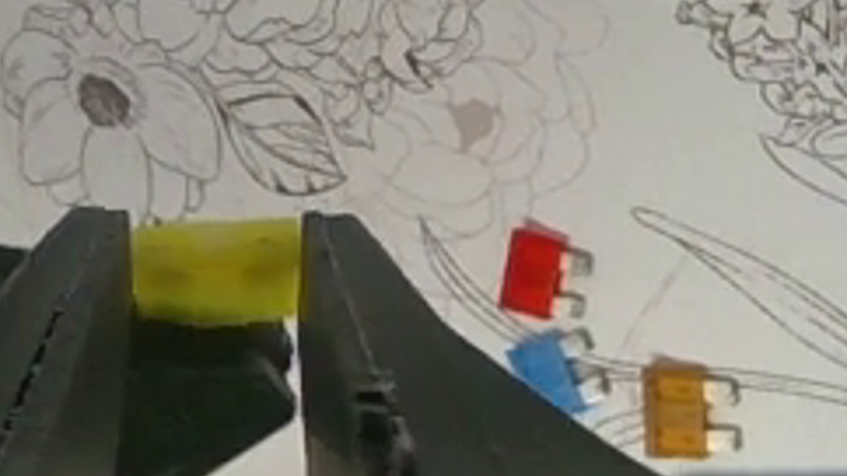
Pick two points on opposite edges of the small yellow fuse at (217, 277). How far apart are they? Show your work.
True size ≈ 1.2 cm
Edges: (216, 223), (219, 328)
Size in pixels = √((219 - 216)² + (328 - 223)²) = 105 px
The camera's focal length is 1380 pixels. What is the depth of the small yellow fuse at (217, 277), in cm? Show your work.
Depth = focal length · true size / size in pixels = 1380 · 1.2 / 105 = 15.8 cm
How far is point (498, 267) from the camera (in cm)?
32.1
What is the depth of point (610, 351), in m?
0.302
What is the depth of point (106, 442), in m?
0.130
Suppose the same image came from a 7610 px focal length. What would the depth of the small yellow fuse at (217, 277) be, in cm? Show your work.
Depth = focal length · true size / size in pixels = 7610 · 1.2 / 105 = 87.0 cm
